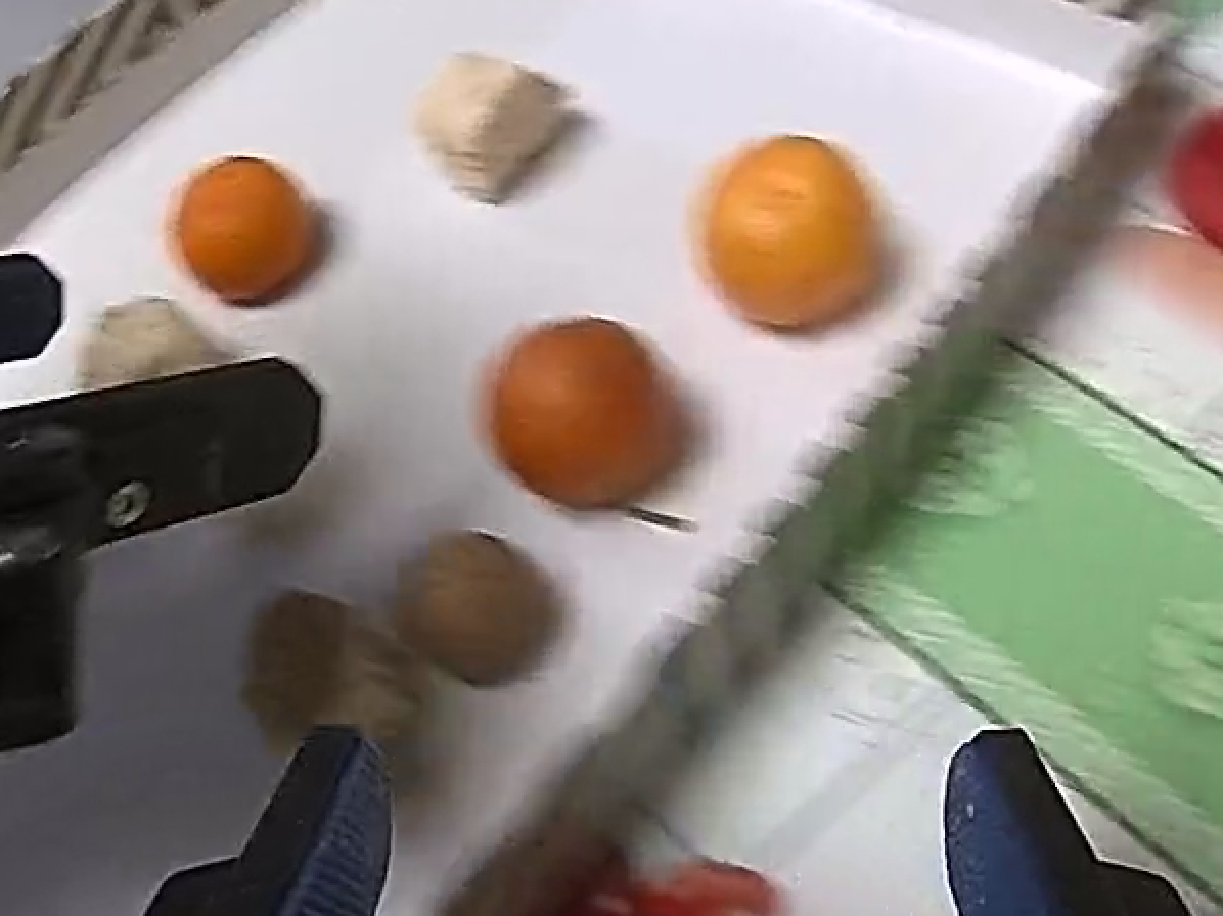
Operator: In standard pixel coordinates, does the beige chunk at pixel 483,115 have a smaller x-coordinate than the small orange at pixel 790,246?
Robot: Yes.
Operator: An arrow drawn on the photo from the beige chunk to the small orange at pixel 790,246 points which way horizontally, right or left?
Robot: Right.
